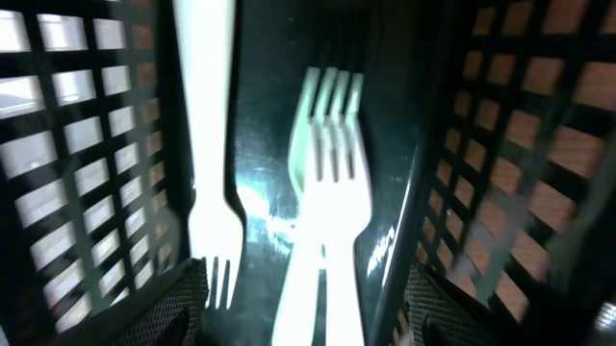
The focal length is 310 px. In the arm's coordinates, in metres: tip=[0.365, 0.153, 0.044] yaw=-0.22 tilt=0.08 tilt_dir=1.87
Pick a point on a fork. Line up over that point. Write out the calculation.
Fork: at (204, 20)
Where the gripper would land: (309, 211)
Offset right in the image ≈ -0.039 m
Offset up in the image ≈ 0.078 m
Image right, in the arm's axes = (cos(yaw), sin(yaw)) = (cos(-0.22), sin(-0.22)) = (0.976, -0.218)
Image up, in the arm's axes = (-sin(yaw), cos(yaw)) = (0.218, 0.976)
Move = offset right × image right + offset up × image up = -0.039 × (0.976, -0.218) + 0.078 × (0.218, 0.976) = (-0.021, 0.085) m
Goal = tip + move = (0.365, 0.153) + (-0.021, 0.085) = (0.344, 0.238) m
Distance to move = √((-0.021)² + 0.085²) = 0.088 m
Lined up before moving (within 0.02 m)? 0.088 ≥ 0.02, so no
